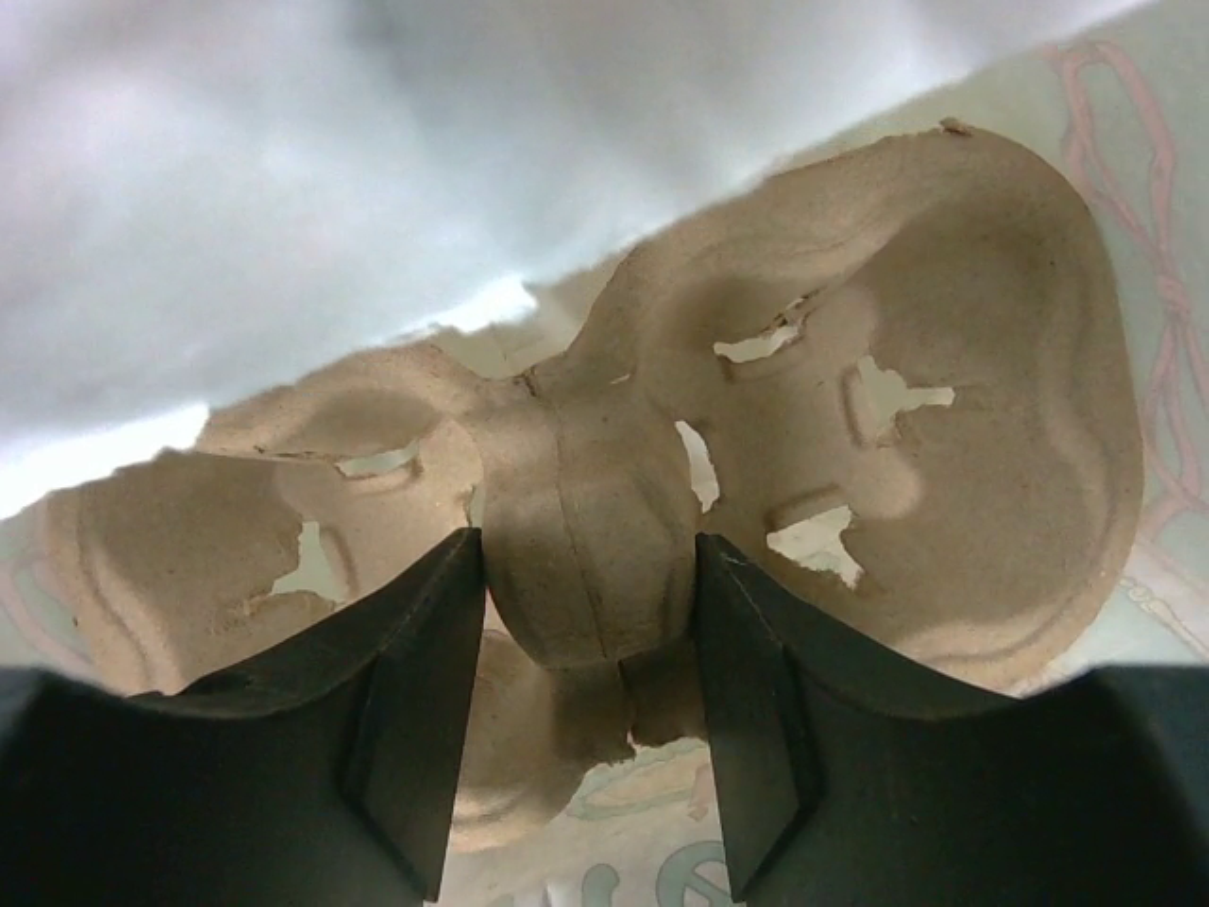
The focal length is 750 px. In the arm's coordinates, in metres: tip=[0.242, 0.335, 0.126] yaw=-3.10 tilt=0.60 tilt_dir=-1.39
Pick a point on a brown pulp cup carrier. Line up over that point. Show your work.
Brown pulp cup carrier: pixel (605, 528)
Where the gripper would land: (585, 544)
Error right in the image: about 0.007 m
Error up in the image: about 0.013 m
Image right, in the arm's axes = (cos(yaw), sin(yaw)) = (cos(-3.10), sin(-3.10)) = (-0.999, -0.042)
Image up, in the arm's axes = (-sin(yaw), cos(yaw)) = (0.042, -0.999)
Move = error right * image right + error up * image up = 0.007 * (-0.999, -0.042) + 0.013 * (0.042, -0.999) = (-0.006, -0.013) m
Goal = tip + move = (0.242, 0.335) + (-0.006, -0.013) = (0.236, 0.322) m
Length of the move = sqrt((-0.006)^2 + (-0.013)^2) = 0.014 m
Lined up already (within 0.02 m)? 0.014 < 0.02, so yes
